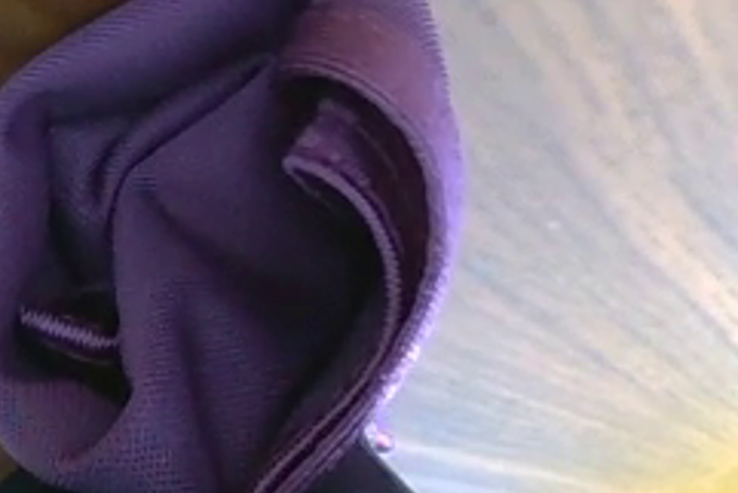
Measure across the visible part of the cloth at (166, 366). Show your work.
True size ~ 4.5 cm
Endpoints: (10, 454), (456, 204)
Size in pixels = sqrt((456 - 10)**2 + (454 - 204)**2) = 511 px
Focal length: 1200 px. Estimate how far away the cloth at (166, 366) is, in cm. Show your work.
Depth = focal length * true size / size in pixels = 1200 * 4.5 / 511 = 10.6 cm
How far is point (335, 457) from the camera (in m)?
0.101
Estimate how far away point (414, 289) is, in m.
0.105
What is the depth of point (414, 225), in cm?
10.5
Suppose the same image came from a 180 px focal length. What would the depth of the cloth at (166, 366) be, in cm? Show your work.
Depth = focal length * true size / size in pixels = 180 * 4.5 / 511 = 1.6 cm
